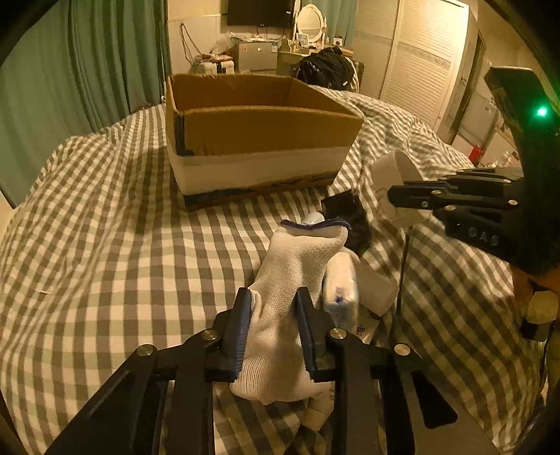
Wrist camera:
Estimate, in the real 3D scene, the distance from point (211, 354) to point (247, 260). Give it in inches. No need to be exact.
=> 5
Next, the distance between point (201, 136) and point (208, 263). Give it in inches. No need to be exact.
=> 4
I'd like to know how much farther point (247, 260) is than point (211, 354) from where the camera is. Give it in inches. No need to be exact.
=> 5
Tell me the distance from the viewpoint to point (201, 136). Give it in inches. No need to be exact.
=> 6
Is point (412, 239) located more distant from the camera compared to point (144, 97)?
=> nope
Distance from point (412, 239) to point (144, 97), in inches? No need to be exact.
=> 96
